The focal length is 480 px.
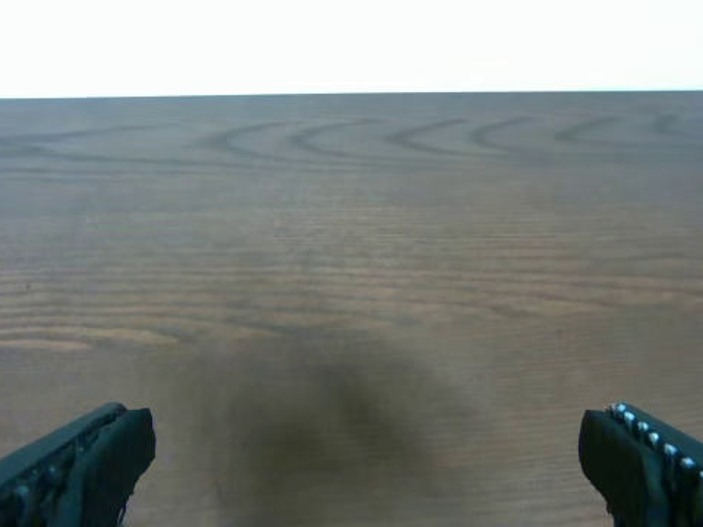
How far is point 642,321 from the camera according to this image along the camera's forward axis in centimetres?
37.4

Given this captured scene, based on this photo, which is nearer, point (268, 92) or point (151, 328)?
point (151, 328)

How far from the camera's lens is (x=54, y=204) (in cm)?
44.4

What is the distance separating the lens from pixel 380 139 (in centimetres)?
52.9

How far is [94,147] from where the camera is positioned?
503 millimetres

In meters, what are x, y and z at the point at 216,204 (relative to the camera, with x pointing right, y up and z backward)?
(-0.126, 0.055, -0.451)

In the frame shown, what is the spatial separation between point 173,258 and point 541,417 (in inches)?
12.24

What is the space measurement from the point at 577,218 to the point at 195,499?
1.309ft

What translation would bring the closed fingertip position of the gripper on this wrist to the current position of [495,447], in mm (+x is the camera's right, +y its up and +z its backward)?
(91, -85, -209)

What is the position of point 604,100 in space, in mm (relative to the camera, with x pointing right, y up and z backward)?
(331, 214, -607)

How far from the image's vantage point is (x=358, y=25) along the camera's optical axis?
0.534 m

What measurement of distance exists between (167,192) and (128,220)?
0.153 feet

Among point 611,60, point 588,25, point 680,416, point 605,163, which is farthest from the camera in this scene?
point 611,60

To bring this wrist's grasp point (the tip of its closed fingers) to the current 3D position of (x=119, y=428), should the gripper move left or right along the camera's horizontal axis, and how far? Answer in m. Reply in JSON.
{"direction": "left", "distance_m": 0.043}

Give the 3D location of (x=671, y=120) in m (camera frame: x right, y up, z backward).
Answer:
(0.404, 0.181, -0.580)

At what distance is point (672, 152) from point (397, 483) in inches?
19.64

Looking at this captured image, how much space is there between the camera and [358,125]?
0.545 meters

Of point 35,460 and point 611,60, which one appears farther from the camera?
point 611,60

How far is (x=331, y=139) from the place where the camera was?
0.525 meters

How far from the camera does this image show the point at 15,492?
0.064 meters

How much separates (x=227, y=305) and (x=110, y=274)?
10.3 cm

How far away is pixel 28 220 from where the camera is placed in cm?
43.0

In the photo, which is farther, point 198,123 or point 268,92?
point 268,92

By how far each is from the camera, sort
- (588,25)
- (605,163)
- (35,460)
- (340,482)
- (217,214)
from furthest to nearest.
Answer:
(588,25) > (605,163) > (217,214) > (340,482) > (35,460)

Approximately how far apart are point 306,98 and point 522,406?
0.429 metres

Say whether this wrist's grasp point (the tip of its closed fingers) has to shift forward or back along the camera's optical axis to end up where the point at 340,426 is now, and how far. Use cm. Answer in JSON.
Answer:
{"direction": "forward", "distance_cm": 21.7}

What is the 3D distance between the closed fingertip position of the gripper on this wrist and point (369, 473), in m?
0.219
